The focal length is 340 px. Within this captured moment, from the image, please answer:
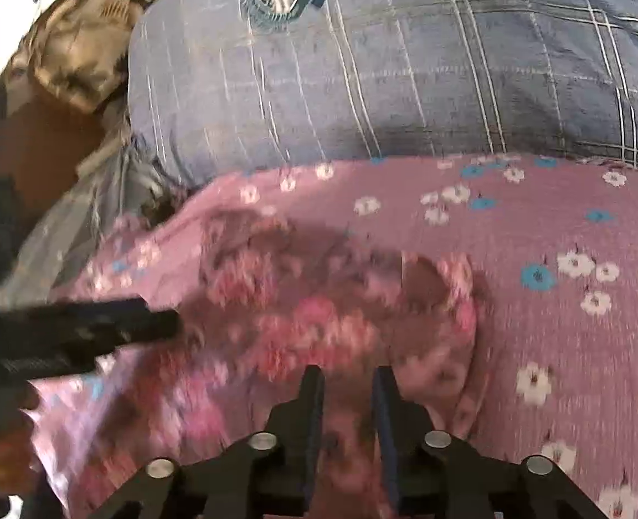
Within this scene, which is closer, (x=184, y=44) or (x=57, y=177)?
(x=184, y=44)

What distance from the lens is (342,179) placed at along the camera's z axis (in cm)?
37.8

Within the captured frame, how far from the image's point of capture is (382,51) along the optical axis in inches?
12.89

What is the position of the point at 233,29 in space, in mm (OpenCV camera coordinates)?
(-131, -347, 417)

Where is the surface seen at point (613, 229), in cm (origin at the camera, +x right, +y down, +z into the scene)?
(21.2, -2.7, 17.8)

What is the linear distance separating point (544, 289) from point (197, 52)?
1.906ft

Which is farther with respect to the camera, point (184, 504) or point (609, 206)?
point (609, 206)

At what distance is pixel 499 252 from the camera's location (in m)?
0.21

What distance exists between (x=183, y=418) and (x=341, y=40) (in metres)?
0.41

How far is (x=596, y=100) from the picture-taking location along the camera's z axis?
0.701 ft

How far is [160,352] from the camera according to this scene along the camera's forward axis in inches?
8.23

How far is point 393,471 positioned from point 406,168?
31.8 cm

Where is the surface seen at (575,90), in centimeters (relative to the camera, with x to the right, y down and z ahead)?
(23.7, -16.8, 22.4)

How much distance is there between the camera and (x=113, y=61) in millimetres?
584

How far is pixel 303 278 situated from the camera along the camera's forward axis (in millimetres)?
206

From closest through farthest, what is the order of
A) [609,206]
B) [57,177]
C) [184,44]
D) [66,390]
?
[609,206], [66,390], [184,44], [57,177]

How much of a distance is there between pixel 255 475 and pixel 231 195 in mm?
426

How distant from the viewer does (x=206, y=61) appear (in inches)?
18.39

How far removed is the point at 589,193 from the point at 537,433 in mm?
212

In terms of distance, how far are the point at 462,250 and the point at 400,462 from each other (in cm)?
18.4

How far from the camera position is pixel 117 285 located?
1.269ft

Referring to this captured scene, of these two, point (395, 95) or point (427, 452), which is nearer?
point (427, 452)

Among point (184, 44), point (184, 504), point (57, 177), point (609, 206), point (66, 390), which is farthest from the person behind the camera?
point (57, 177)
